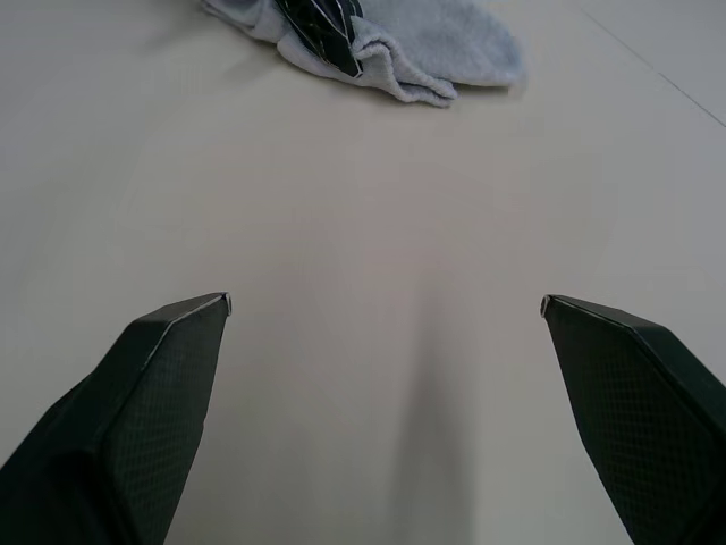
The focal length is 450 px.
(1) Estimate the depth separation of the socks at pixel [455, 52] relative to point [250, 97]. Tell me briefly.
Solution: Around 42 millimetres deeper.
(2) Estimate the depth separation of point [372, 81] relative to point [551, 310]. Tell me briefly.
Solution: Around 124 millimetres deeper.
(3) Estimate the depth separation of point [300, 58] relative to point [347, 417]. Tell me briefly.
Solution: Around 98 millimetres deeper.
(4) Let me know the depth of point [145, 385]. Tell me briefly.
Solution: Close to 62 millimetres.
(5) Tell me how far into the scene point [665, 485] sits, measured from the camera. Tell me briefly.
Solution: The camera is 61 millimetres from point [665, 485].
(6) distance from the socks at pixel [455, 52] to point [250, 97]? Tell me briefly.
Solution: I get 119 millimetres.
